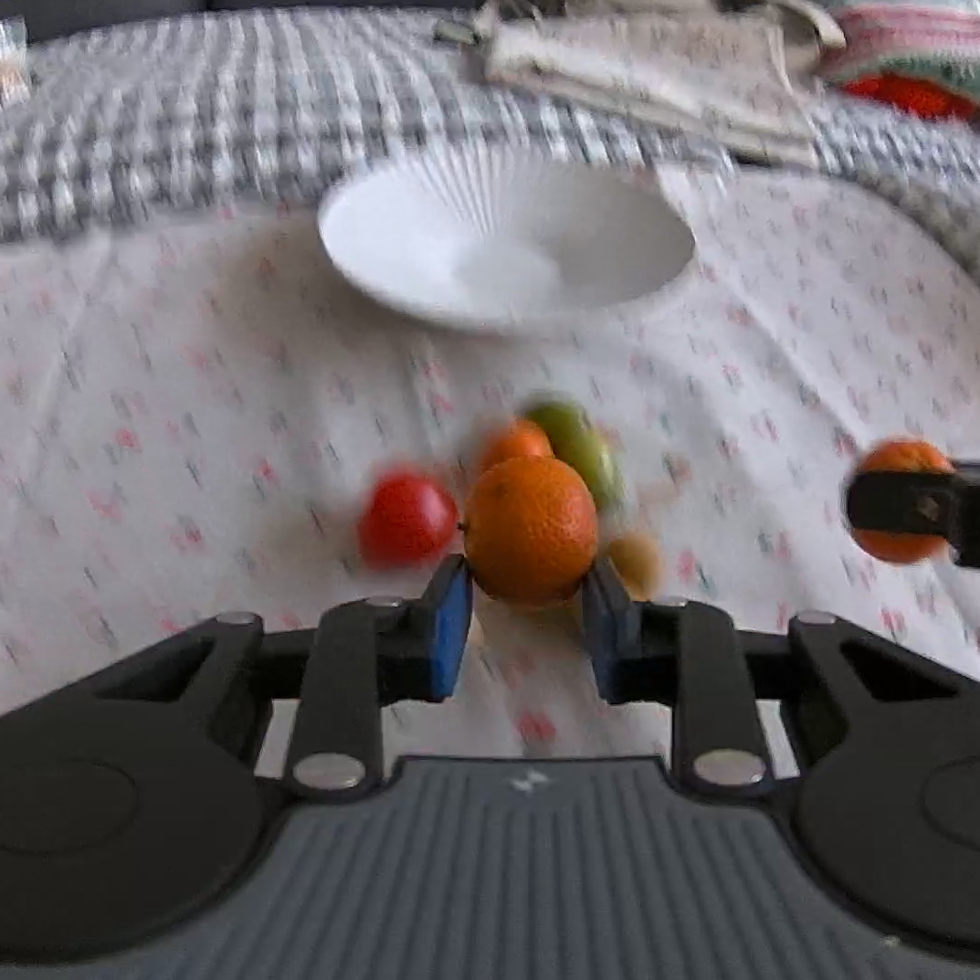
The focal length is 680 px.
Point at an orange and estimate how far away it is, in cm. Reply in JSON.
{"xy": [529, 512], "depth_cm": 13.4}
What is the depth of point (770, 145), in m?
0.531
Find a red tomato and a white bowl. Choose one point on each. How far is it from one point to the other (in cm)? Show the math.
Red tomato: pixel (407, 524), depth ≈ 23.4 cm
White bowl: pixel (483, 240), depth ≈ 41.4 cm
Difference across the image ≈ 14.6 cm
Depth difference = 41.4 − 23.4 = 18.0 cm
Total distance = √(difference across the image² + depth difference²) = √(14.6² + 18.0²) = 23.2 cm
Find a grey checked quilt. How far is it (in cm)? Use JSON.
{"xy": [194, 112], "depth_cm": 42.0}
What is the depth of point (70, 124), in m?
0.391
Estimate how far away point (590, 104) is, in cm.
51.1
